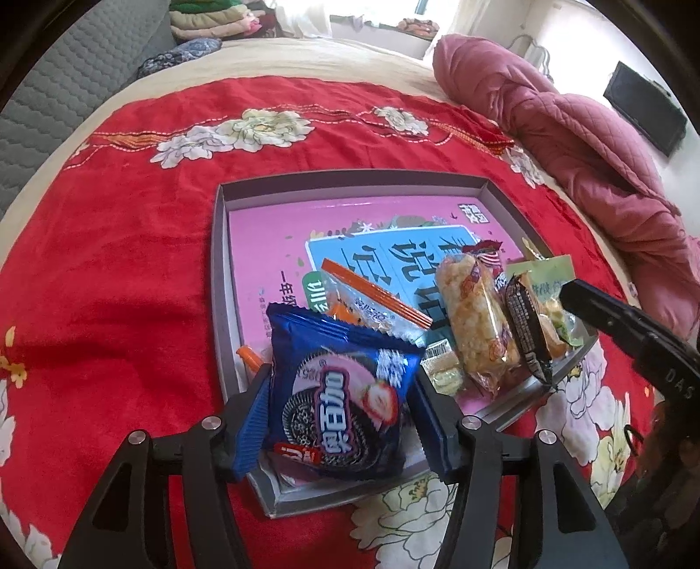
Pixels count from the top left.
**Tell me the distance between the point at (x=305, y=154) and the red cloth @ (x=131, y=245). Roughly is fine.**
8 in.

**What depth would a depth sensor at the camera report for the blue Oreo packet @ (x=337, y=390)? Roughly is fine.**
4 in.

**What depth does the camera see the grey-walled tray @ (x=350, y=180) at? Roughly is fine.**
9 in.

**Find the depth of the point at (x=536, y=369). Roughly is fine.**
5 in.

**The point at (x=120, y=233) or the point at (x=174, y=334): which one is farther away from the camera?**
The point at (x=120, y=233).

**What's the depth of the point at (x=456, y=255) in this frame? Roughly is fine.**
7 in.

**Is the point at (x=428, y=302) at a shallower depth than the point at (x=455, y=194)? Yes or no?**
Yes.

